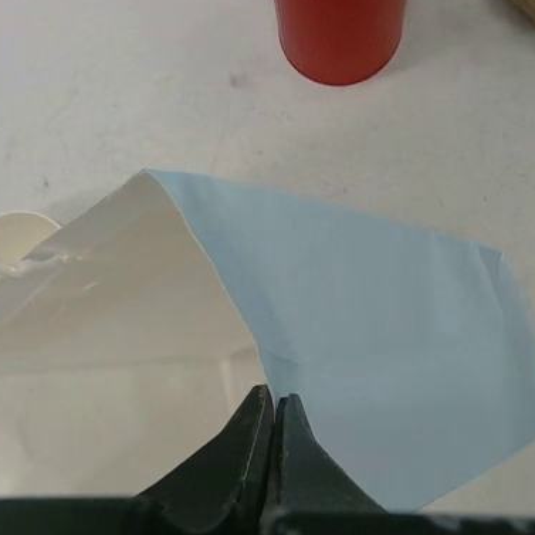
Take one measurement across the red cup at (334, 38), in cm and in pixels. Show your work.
Physical size ≈ 9.6 cm
Endpoints: (280, 38), (399, 38)
Apparent size = 399 - 280 = 119 px
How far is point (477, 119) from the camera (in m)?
0.466
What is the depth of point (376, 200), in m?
0.470
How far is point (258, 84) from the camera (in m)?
0.484
